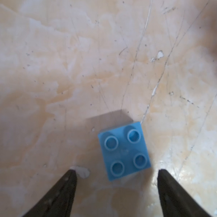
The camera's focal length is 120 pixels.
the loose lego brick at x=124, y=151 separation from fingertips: 25 millimetres
